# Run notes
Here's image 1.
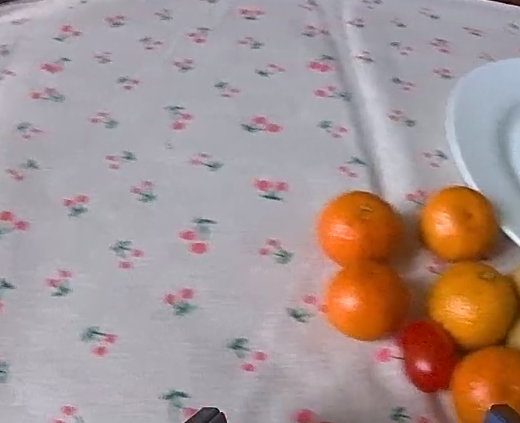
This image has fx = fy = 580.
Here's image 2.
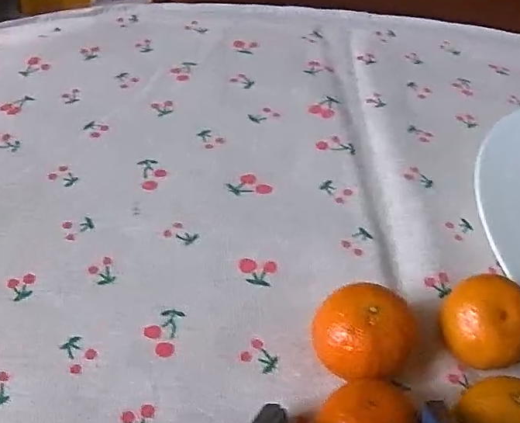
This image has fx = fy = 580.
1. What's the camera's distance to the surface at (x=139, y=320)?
0.188 meters.
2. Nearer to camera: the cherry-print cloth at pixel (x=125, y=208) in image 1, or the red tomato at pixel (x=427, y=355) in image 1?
The red tomato.
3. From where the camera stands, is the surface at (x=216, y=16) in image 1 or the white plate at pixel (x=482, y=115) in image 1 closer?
The white plate at pixel (x=482, y=115) in image 1.
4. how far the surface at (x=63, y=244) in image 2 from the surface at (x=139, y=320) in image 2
0.045 meters.
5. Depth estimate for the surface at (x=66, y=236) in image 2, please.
0.210 meters.
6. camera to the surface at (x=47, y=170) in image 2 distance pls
0.235 meters.
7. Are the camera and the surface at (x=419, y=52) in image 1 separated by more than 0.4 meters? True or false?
False.
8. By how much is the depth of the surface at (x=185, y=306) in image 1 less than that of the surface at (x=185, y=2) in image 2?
0.133 meters.
